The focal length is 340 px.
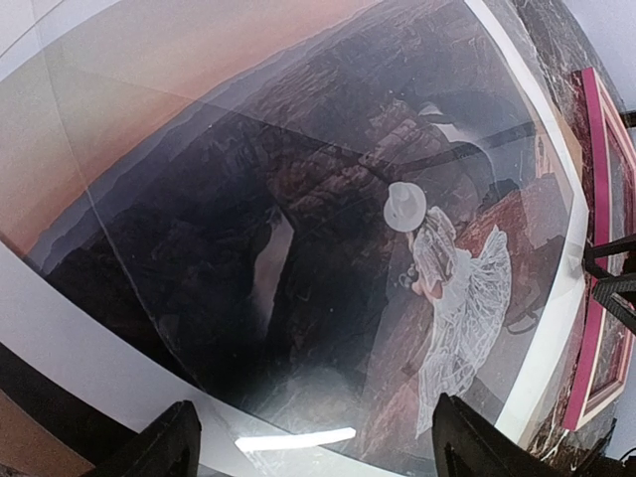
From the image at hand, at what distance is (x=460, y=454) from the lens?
72mm

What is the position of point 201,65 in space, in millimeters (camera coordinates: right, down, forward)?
(-36, -58, 99)

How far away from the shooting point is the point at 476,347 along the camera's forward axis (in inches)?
6.37

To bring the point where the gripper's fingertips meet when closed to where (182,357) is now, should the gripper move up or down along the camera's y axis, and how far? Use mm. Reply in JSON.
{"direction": "up", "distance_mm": 18}

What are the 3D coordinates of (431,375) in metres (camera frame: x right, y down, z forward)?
(0.058, 0.063, 0.145)

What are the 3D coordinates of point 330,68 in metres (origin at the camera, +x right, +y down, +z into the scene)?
(0.008, -0.067, 0.122)

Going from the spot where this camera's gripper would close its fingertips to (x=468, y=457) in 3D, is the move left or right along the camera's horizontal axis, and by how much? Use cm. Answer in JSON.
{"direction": "right", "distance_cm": 3.8}

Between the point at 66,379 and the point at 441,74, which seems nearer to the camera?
the point at 66,379

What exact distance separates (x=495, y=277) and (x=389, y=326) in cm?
8.2

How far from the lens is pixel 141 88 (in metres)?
0.090

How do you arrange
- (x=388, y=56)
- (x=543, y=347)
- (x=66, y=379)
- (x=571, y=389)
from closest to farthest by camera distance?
(x=66, y=379), (x=388, y=56), (x=543, y=347), (x=571, y=389)

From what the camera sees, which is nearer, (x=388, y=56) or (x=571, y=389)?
(x=388, y=56)

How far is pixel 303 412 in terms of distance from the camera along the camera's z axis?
0.372 feet

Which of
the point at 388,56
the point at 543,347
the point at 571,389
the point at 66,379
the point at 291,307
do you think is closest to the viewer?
the point at 66,379

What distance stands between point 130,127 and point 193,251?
0.140 feet

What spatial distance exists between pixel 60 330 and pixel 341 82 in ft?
0.426

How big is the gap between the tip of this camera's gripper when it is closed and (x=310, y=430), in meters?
0.028

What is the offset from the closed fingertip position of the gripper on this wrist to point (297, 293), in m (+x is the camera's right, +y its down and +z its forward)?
(-0.006, -0.036, 0.022)

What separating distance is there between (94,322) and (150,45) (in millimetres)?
88

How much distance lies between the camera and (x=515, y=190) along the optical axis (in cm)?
18.2

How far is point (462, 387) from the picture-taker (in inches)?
6.17

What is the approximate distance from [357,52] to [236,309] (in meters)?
0.112

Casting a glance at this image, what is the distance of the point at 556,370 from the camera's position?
0.233 m

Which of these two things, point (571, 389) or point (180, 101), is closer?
point (180, 101)

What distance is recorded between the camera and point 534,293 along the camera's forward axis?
0.194 meters

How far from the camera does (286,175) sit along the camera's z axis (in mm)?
113

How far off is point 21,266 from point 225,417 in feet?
0.260
